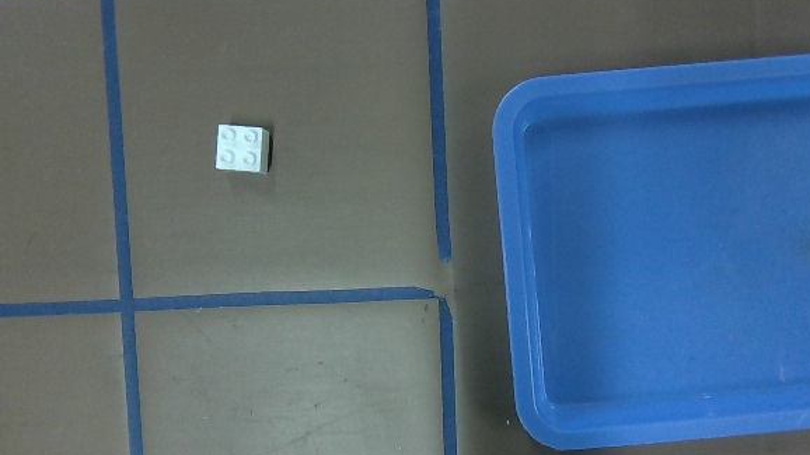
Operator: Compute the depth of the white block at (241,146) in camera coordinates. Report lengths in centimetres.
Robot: 46.9 centimetres
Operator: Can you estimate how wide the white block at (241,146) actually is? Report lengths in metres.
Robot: 0.035 metres
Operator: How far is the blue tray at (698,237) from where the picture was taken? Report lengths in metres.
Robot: 0.488 metres
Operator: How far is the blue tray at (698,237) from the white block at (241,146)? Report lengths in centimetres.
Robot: 34.3 centimetres
